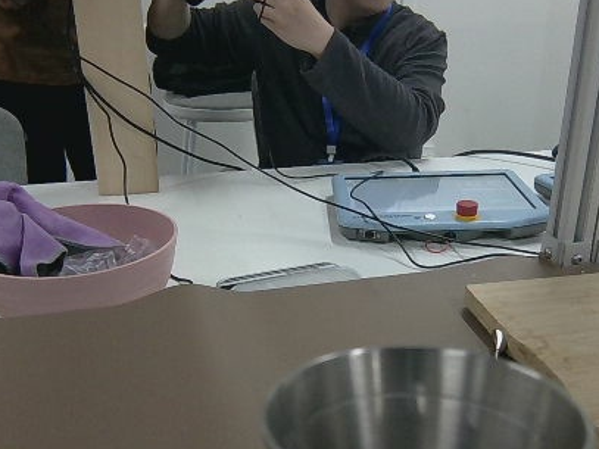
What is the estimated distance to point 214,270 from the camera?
2.757 feet

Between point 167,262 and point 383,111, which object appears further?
point 383,111

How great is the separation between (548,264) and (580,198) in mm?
63

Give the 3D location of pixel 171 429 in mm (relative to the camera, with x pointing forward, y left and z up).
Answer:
(395, 74, -118)

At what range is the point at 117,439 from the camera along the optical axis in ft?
1.27

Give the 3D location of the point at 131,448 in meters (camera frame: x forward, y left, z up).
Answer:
(0.381, 0.093, -0.124)

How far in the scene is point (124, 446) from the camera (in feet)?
1.25

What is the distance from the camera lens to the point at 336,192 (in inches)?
40.26

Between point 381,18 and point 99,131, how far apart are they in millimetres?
590

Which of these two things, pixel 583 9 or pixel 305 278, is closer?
pixel 583 9

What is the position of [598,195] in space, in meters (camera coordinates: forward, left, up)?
(0.560, -0.250, 0.025)

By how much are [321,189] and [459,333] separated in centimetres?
66.9

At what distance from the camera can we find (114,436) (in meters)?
0.39

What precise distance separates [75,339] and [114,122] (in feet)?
2.09

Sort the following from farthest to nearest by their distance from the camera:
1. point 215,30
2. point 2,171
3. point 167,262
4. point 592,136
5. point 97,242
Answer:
point 215,30 > point 2,171 > point 97,242 > point 167,262 > point 592,136

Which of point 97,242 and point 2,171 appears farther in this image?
point 2,171

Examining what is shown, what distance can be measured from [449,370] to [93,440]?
0.812 feet

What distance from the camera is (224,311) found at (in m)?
0.53

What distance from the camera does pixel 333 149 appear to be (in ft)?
4.73

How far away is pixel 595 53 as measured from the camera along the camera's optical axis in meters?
0.52

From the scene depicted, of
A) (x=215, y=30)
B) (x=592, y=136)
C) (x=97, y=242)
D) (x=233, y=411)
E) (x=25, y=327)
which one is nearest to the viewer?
(x=233, y=411)

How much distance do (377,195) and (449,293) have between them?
0.48 meters

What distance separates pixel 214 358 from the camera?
1.523 feet
